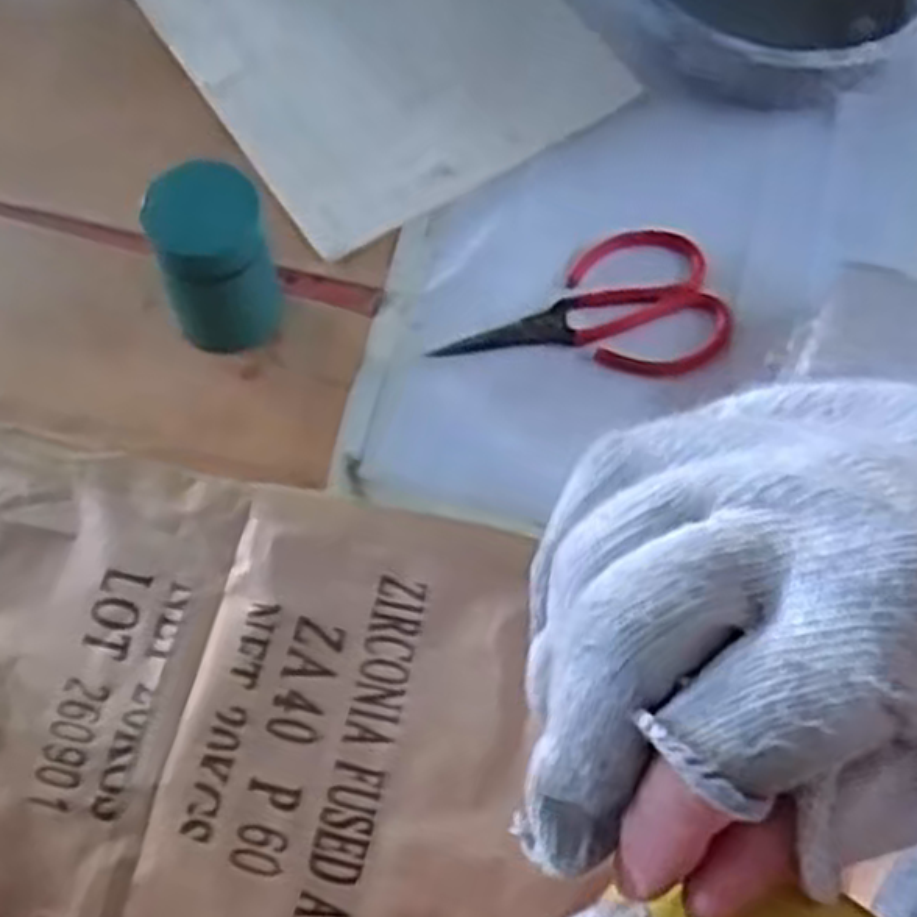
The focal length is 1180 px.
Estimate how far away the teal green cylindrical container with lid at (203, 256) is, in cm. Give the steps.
Edge pixels: (184, 161), (247, 353)
Actual size ≈ 11.3 cm
Apparent size = sqrt((247 - 184)^2 + (353 - 161)^2) = 202 px
Distance = focal length * actual size / apparent size = 1180 * 11.3 / 202 = 66.0 cm
